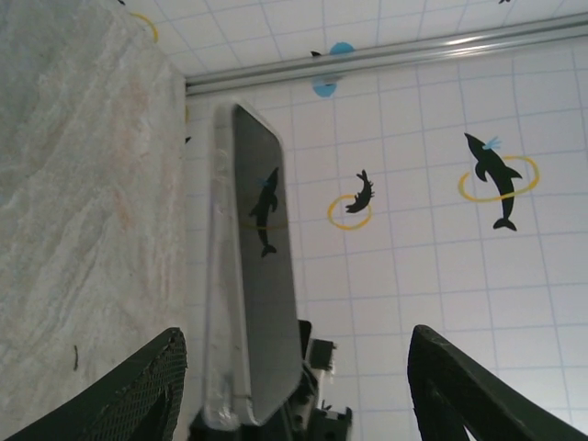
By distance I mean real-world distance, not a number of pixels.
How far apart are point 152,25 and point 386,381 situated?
71.8cm

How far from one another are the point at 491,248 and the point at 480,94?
284 mm

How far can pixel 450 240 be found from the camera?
0.64 metres

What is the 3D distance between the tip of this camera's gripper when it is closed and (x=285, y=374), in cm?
10.2

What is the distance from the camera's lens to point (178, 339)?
90mm

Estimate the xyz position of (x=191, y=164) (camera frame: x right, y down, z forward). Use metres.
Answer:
(-0.208, -0.117, 0.737)

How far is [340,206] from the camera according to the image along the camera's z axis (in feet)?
2.22

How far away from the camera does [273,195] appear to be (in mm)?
195

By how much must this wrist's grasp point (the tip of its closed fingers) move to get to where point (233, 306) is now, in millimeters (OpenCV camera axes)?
(-26, 3, 57)

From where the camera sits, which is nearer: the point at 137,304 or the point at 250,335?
the point at 250,335

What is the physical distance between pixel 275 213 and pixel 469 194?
1.810 ft

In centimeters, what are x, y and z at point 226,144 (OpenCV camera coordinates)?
(-3.0, -3.5, 16.2)

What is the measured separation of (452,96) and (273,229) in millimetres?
615

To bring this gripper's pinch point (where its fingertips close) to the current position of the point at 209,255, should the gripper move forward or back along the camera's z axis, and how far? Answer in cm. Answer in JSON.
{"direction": "forward", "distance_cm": 6.2}

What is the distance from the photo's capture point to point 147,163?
537 millimetres

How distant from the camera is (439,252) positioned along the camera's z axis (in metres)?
0.64

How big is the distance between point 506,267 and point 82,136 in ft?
2.19

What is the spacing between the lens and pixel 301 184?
2.279 ft

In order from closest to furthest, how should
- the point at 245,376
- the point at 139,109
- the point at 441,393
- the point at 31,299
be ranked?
the point at 441,393 → the point at 245,376 → the point at 31,299 → the point at 139,109

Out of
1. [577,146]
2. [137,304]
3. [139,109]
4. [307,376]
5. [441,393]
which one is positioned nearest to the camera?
[441,393]

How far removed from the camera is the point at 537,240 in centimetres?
61.2

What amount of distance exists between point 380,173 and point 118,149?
1.452ft

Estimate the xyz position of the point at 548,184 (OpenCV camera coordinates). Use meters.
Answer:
(0.444, -0.066, 0.620)

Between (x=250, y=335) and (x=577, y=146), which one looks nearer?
(x=250, y=335)

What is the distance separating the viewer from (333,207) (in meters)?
0.68

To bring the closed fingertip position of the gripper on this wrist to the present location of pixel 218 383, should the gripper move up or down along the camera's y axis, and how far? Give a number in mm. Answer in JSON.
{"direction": "down", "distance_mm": 35}

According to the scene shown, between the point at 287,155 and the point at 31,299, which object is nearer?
the point at 31,299
